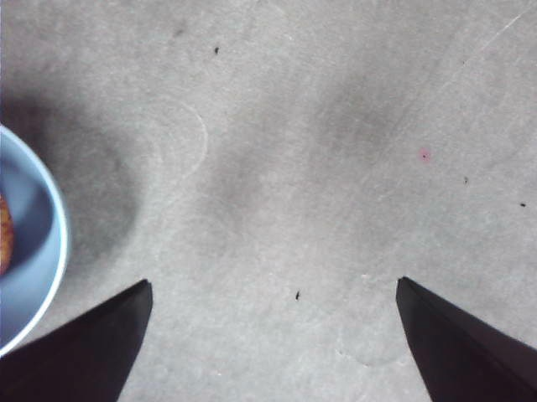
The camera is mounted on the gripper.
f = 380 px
1. what's the side-to-side gap from the fingers to the bowl at column 37, row 250
Tell me briefly.
It's 13.0 centimeters left.
2. Report the distance the bowl at column 37, row 250 lies ahead of the fingertips along the gripper's heading. Tell me briefly.
Roughly 7.9 centimeters.
